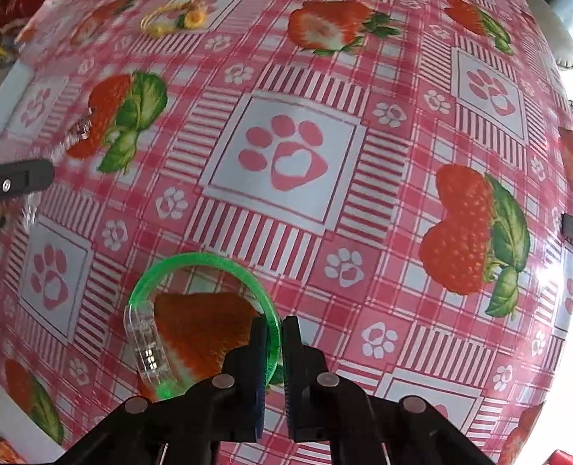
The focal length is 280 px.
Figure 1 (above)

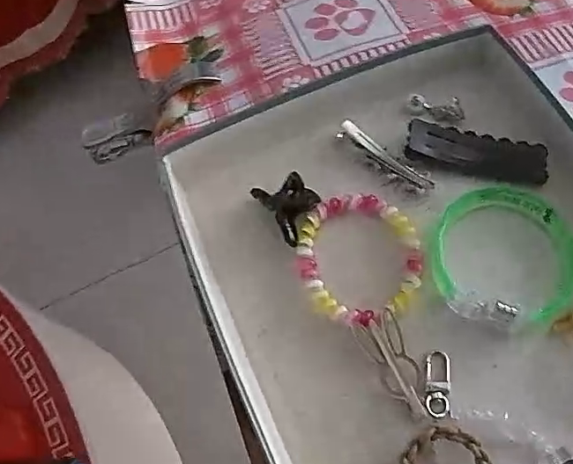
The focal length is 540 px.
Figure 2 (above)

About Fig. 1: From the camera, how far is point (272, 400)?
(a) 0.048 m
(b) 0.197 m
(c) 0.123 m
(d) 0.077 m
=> c
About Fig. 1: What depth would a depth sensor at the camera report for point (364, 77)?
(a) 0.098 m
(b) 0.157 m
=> b
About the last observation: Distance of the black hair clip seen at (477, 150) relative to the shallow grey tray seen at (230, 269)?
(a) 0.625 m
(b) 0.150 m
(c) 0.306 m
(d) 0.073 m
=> b
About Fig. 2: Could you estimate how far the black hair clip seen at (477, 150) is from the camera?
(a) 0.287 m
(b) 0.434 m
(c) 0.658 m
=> a
